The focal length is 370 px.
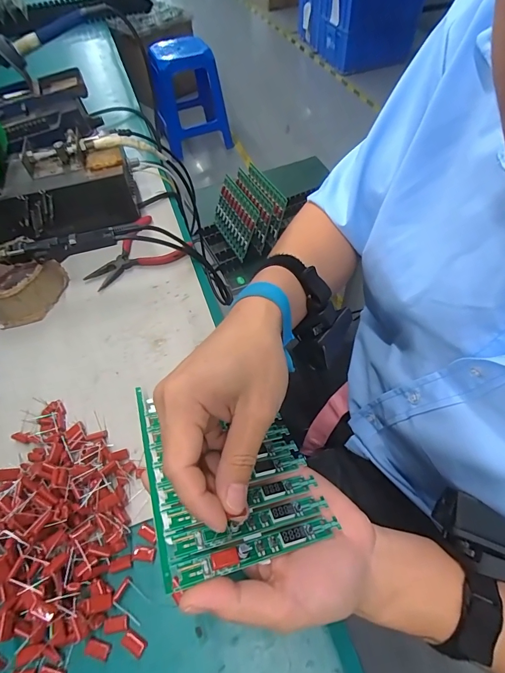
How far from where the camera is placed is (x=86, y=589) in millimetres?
253

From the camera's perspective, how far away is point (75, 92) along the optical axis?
19.57 inches

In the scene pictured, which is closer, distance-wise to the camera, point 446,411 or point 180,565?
point 180,565

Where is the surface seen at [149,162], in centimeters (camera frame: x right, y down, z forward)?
(-15.8, -26.7, 56.2)

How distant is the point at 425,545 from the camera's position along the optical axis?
272 millimetres

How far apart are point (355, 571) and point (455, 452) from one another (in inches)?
5.58

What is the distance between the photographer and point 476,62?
21.9cm

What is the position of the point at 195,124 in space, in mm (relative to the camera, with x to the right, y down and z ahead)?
(-298, -1102, 1895)

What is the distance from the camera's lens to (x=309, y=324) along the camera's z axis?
1.040 ft

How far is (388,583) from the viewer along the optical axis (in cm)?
23.7

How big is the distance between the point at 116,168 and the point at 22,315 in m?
0.203

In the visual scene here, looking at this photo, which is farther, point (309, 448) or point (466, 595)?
point (309, 448)

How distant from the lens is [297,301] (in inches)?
12.40

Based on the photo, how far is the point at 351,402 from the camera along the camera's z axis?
0.462 meters

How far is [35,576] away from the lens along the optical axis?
0.251 meters

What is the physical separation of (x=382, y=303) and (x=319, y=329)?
10.2cm

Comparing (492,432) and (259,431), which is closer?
(259,431)

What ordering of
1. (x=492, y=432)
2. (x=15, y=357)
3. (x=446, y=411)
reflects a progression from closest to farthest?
(x=492, y=432), (x=446, y=411), (x=15, y=357)

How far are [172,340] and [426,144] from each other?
278 mm

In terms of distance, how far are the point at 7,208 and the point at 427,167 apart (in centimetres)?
44.1

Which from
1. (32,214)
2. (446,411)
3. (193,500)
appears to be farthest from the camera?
(32,214)

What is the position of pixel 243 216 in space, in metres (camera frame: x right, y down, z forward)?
(-0.019, -0.247, 0.752)

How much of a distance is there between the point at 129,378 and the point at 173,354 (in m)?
0.049
